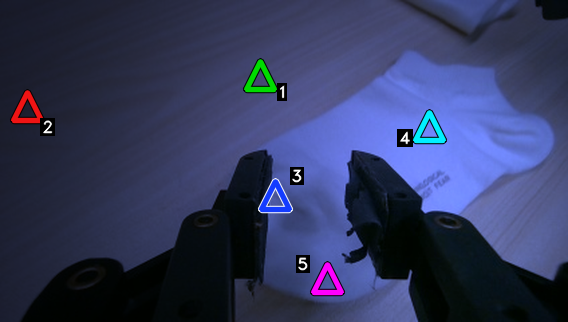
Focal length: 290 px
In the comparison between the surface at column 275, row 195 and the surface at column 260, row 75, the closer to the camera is the surface at column 275, row 195.
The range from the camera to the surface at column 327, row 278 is 0.117 m.
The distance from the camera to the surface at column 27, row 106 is 0.143 m.
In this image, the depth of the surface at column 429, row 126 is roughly 0.161 m.
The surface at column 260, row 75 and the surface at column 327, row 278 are 0.115 m apart.
